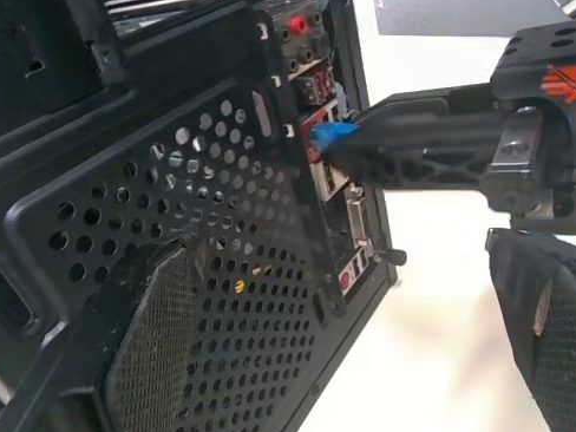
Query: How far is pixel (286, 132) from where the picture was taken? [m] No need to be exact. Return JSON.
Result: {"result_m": 0.18}
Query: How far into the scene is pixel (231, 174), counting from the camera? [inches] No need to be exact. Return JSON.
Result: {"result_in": 6}
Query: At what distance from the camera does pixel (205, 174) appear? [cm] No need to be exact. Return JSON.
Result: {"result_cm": 15}
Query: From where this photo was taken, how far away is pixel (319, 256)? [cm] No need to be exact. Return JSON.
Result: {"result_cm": 22}
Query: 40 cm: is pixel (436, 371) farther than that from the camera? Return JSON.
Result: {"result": false}
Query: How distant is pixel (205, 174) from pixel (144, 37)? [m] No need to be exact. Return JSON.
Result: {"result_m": 0.05}
